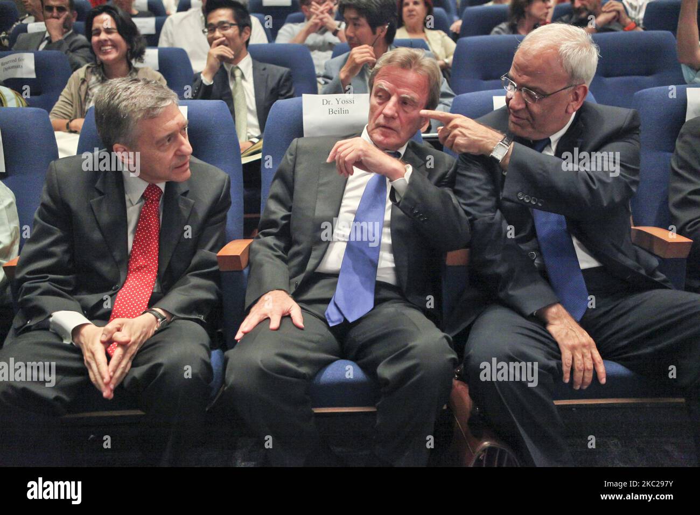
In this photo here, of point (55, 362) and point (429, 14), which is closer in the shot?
point (55, 362)

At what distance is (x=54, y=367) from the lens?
150 cm

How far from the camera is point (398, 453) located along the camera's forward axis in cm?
149

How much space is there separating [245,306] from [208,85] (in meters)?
1.53

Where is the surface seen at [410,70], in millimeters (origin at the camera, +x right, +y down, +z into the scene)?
(172, -535, 1812)

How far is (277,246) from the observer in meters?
1.81

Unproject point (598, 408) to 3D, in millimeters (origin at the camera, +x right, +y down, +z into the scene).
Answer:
(626, 380, 1592)

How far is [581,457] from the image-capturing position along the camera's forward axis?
183cm

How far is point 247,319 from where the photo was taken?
161 cm

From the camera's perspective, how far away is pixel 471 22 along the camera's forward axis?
3973mm

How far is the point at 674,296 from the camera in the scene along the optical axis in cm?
162

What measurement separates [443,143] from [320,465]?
91cm

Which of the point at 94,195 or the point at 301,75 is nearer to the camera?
the point at 94,195

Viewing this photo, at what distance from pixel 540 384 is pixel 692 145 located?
0.98 metres

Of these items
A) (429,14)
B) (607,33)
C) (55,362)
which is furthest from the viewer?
(429,14)

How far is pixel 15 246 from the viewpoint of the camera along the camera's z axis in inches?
74.5

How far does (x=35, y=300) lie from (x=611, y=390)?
147 cm

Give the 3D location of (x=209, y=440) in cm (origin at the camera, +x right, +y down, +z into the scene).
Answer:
(-42, 55, 191)

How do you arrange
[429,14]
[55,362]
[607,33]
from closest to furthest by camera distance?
1. [55,362]
2. [607,33]
3. [429,14]

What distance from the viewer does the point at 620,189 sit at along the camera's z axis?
168 cm

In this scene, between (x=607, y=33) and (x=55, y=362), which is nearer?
(x=55, y=362)

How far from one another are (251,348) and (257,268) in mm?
267

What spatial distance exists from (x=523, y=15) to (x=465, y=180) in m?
2.28
